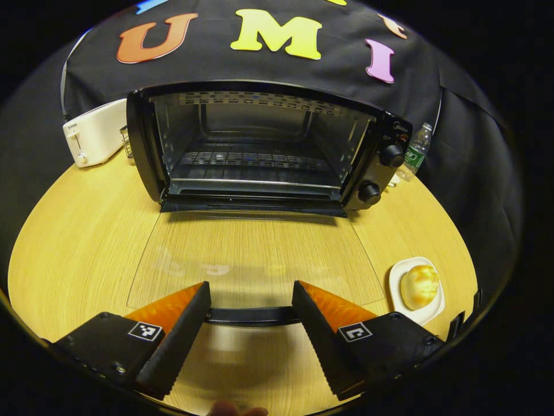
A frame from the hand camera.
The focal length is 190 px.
The estimated depth of the white plate at x=399, y=278 from the camera is 20 cm.
Of the surface at x=187, y=116 and the surface at x=284, y=265, the one sitting further away is the surface at x=187, y=116.
Relative to the surface at x=151, y=257, the surface at x=105, y=197 is further back by 4 cm.
Of the pair the surface at x=137, y=104 and the surface at x=169, y=283, the one farther out is the surface at x=169, y=283.
